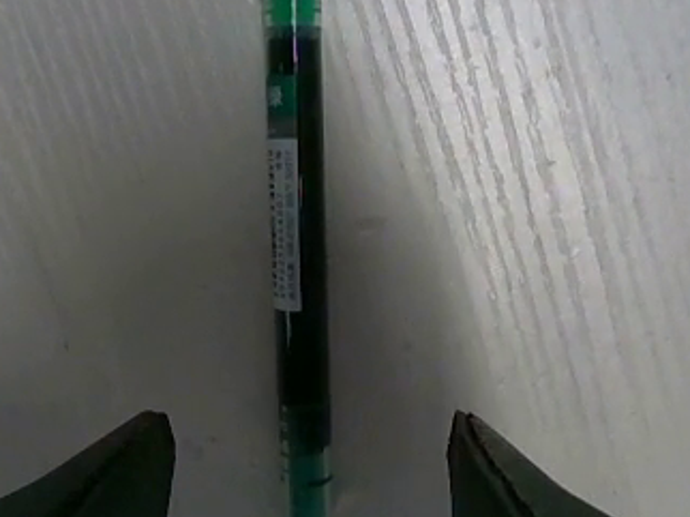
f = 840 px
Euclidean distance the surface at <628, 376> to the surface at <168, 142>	9.7 cm.
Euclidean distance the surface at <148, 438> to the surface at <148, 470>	0.5 cm.
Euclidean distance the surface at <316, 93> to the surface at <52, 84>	4.6 cm.
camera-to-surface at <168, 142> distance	15.2 cm.
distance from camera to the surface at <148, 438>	13.0 cm.
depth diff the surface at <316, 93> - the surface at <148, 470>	2.0 cm.
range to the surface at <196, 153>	15.3 cm.
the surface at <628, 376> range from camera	16.1 cm.
